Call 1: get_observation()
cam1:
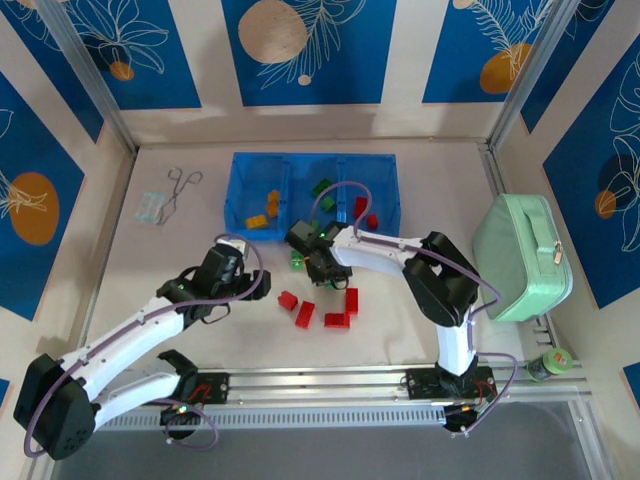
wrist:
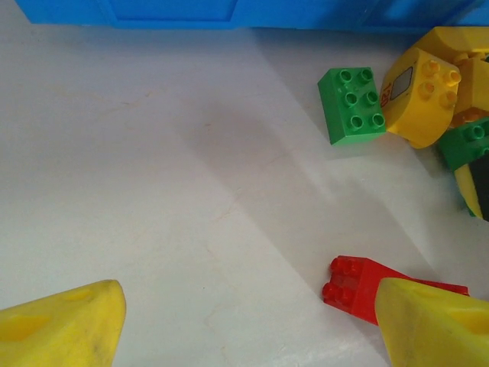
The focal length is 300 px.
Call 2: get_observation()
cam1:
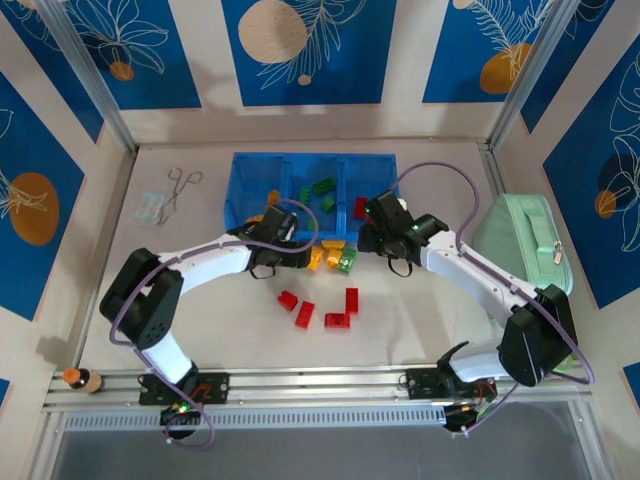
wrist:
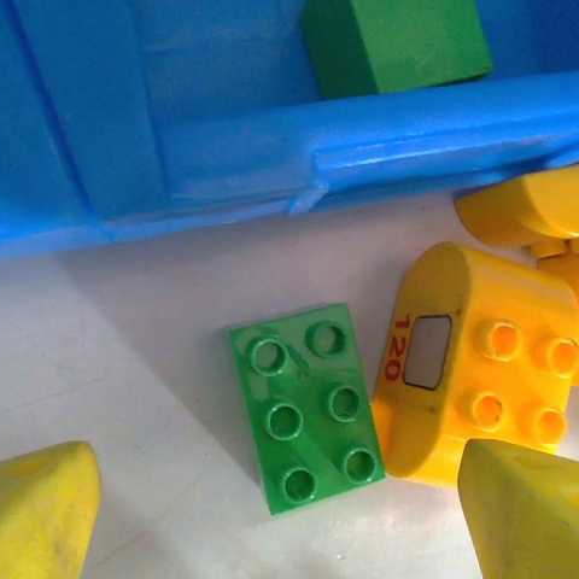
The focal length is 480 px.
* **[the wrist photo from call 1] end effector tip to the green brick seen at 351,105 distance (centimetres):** 14.5
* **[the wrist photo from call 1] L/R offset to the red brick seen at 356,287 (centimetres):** 5.9 to the right
